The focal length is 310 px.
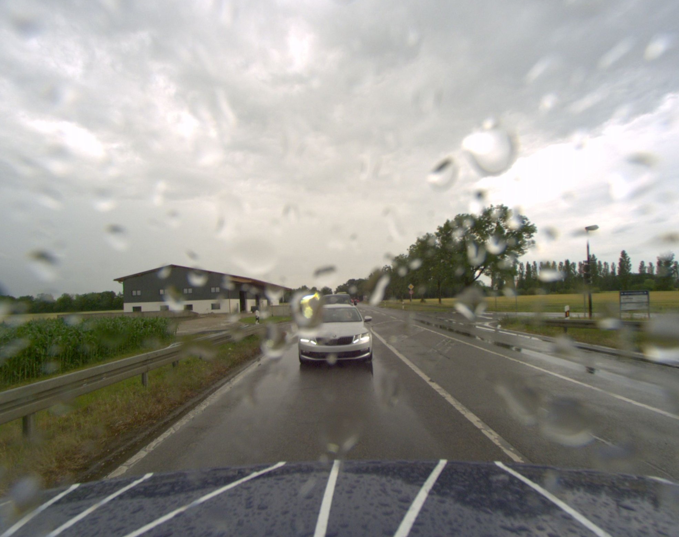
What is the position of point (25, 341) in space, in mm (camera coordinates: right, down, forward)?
(-10351, 2403, 10075)

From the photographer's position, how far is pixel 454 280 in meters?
44.3

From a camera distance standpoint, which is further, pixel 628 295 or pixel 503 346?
pixel 628 295

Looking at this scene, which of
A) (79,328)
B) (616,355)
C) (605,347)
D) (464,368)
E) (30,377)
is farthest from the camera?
(79,328)

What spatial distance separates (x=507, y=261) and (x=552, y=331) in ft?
107

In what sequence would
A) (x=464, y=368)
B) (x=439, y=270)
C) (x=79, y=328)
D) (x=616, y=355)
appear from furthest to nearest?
(x=439, y=270) > (x=79, y=328) > (x=616, y=355) > (x=464, y=368)

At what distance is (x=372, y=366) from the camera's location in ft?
24.3

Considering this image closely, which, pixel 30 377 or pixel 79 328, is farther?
pixel 79 328

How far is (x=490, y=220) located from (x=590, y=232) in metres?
24.9

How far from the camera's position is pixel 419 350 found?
30.9ft

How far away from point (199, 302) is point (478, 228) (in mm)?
54053

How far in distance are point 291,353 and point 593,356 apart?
1018 cm

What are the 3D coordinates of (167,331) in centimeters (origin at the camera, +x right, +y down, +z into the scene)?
(-987, 360, 1764)

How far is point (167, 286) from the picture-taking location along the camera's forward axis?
214 ft

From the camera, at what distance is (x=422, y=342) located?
36.3ft

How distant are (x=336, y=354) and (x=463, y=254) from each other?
3362 centimetres

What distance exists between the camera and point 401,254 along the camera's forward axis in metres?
73.9

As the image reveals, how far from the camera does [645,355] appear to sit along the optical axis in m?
7.95

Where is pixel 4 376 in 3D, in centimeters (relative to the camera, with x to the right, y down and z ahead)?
(-1038, 337, 937)

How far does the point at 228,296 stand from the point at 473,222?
48516 mm

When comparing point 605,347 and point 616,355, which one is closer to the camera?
point 616,355

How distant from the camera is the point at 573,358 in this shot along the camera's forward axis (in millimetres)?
11557

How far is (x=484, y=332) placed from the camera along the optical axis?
14.3m
